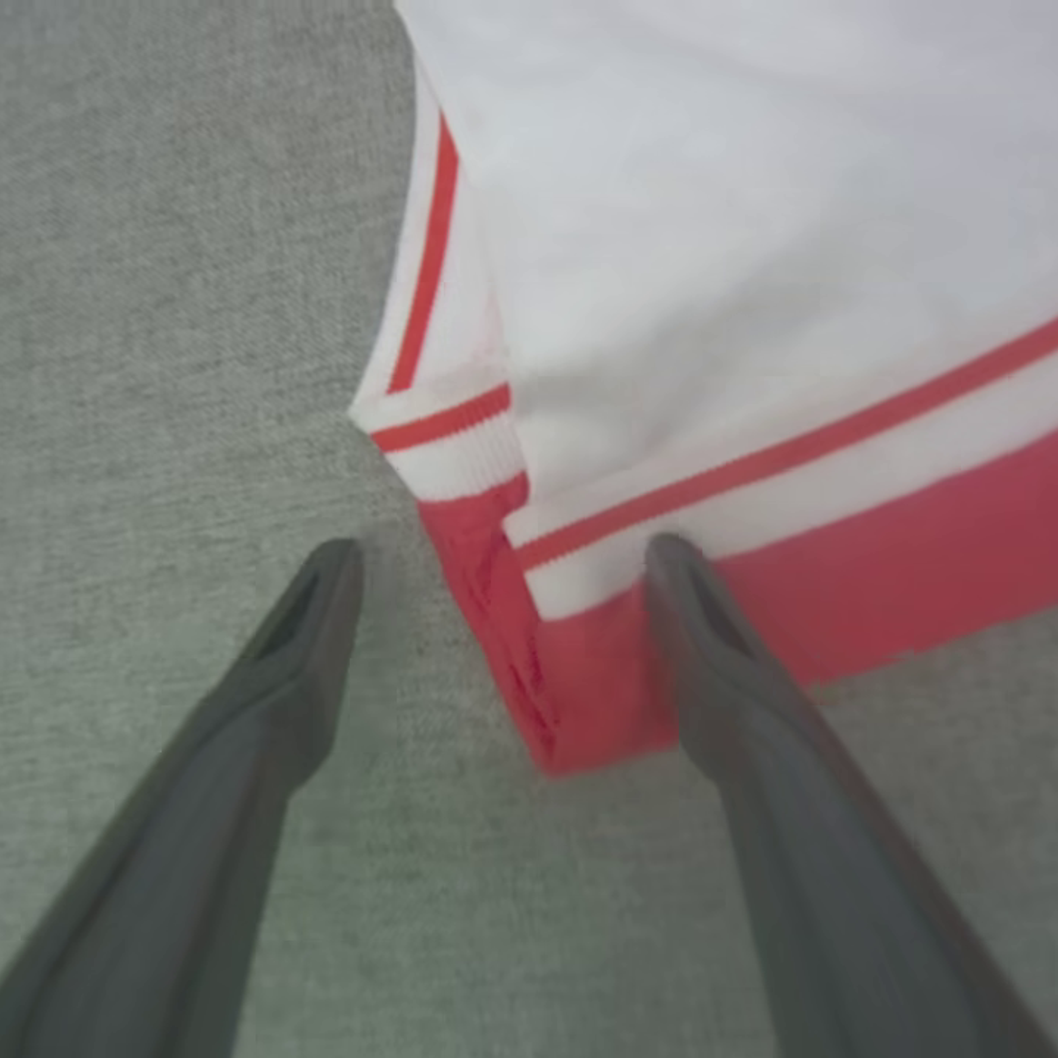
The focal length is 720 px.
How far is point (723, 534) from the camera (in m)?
0.10
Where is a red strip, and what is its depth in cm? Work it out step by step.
Position in the image: (450, 156)
Opposite edges: (402, 389), (452, 142)
Apparent span = sqrt((452 - 402)**2 + (389 - 142)**2) = 252 px
True span ~ 4.1 cm
Distance = focal length * true span / apparent span = 720 * 4.1 / 252 = 11.7 cm
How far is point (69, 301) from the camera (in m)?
0.13
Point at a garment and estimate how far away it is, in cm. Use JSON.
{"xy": [932, 296], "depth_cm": 10.0}
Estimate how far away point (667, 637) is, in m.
0.09
